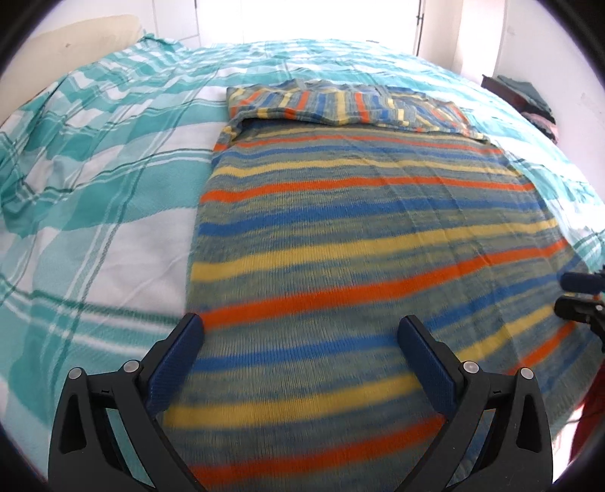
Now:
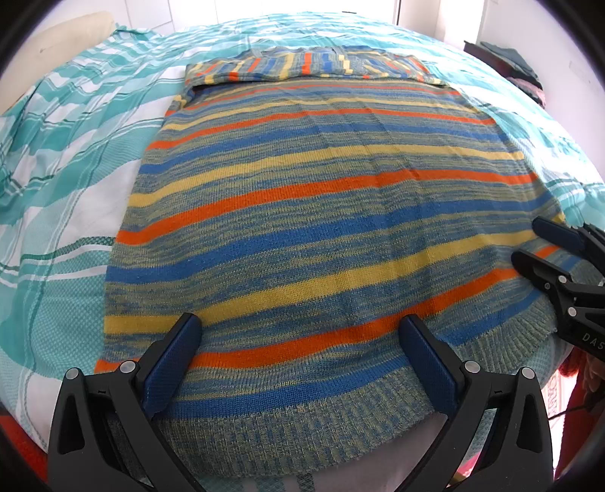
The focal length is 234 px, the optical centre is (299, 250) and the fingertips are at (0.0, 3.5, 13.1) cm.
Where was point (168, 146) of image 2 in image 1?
[231, 199]
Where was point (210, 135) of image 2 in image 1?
[284, 194]
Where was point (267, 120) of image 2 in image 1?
[347, 184]
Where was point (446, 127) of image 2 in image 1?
[500, 199]
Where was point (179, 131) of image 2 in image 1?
[240, 178]
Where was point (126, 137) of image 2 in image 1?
[168, 169]
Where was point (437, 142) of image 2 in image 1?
[497, 219]
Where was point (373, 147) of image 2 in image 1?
[451, 231]
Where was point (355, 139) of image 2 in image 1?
[436, 221]
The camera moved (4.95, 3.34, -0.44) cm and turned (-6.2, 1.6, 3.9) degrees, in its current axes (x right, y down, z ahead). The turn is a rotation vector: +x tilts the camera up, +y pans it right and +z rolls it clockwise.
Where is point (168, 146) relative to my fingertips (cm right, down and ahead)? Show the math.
Same point in image 1: (231, 199)
Lens distortion: too large to triangulate
Depth: about 14.7 cm
Right of the camera: about -10.1 cm
Down from the camera: about -8.0 cm
Offset = (right, down, depth) - fingertips = (-10.1, -8.0, 14.7) - (0.0, 3.5, 13.1) = (-10.1, -11.5, 1.6) cm
Between the fingers? no
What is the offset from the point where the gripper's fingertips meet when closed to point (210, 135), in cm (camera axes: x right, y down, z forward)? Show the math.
Same point in image 1: (284, 194)
Lens distortion: too large to triangulate
Depth: about 15.0 cm
Right of the camera: about -6.6 cm
Down from the camera: about -8.6 cm
Offset = (right, down, depth) - fingertips = (-6.6, -8.6, 15.0) - (0.0, 3.5, 13.1) = (-6.6, -12.1, 1.9) cm
Between the fingers? no
